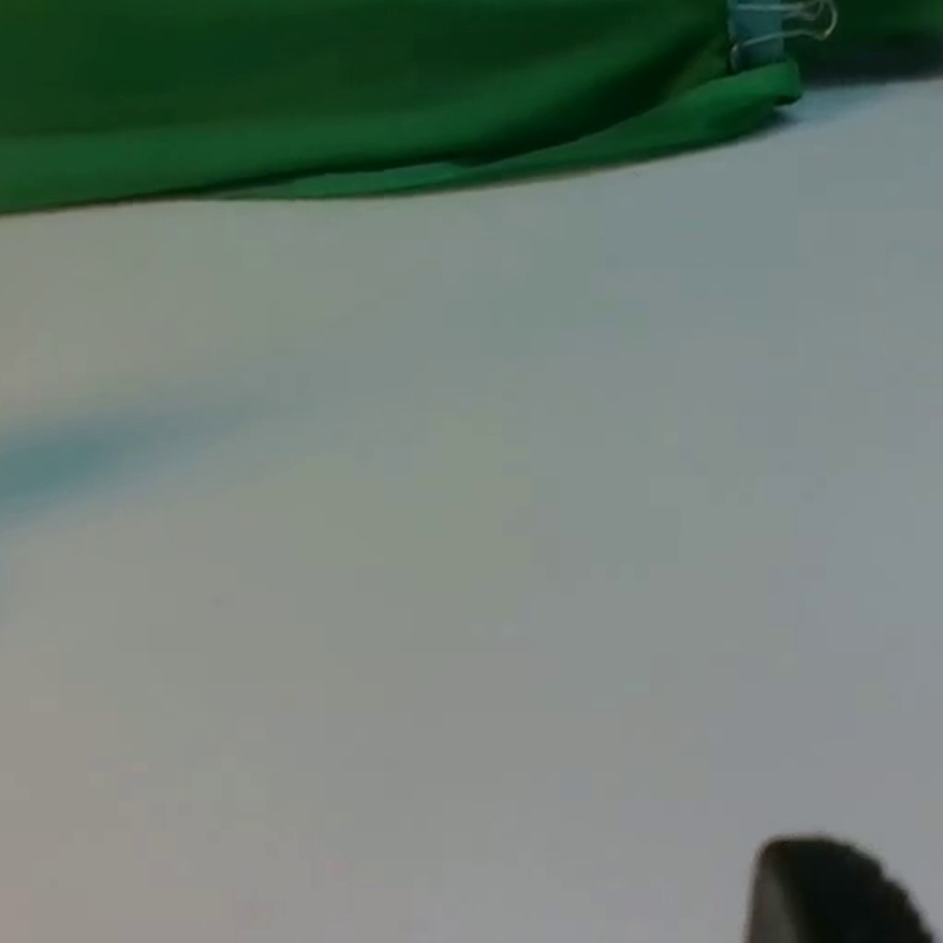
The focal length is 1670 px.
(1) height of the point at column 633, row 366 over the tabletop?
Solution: 0.000 metres
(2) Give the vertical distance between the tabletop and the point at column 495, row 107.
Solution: 0.024 metres
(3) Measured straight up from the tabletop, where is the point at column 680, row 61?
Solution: 0.032 metres
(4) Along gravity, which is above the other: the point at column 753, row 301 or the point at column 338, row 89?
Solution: the point at column 338, row 89
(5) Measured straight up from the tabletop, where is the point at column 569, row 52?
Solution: 0.039 metres
